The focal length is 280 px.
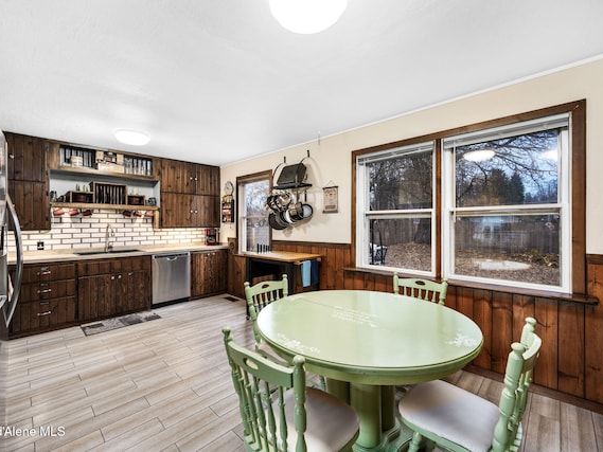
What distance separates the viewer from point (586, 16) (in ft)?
5.44

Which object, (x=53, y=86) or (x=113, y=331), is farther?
(x=113, y=331)

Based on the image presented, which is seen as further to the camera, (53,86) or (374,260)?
(374,260)

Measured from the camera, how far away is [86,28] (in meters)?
1.67

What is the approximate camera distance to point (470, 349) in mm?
1348

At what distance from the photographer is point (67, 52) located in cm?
189

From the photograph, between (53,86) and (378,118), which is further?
(378,118)

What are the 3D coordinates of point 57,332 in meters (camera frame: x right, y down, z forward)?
(-2.96, 1.30, 3.37)

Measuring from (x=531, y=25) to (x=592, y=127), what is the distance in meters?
0.94

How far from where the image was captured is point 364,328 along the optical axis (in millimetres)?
1620

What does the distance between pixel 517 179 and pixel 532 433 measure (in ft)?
6.18

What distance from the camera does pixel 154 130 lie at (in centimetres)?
342

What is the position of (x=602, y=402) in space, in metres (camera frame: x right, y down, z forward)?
(2.12, 1.25, 2.05)

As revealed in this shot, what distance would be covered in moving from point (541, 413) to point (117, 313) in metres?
4.68

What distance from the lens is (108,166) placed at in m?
4.17

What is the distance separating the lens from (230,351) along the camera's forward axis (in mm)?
1078

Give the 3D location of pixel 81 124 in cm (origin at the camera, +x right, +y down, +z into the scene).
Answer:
(-251, -116, 317)

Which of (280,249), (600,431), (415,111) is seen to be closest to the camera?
(600,431)

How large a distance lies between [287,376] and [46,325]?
13.0ft

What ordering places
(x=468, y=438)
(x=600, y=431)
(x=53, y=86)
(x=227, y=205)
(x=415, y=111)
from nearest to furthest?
1. (x=468, y=438)
2. (x=600, y=431)
3. (x=53, y=86)
4. (x=415, y=111)
5. (x=227, y=205)

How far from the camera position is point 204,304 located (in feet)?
15.0

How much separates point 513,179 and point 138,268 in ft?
15.3

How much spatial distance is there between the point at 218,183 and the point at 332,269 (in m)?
3.08
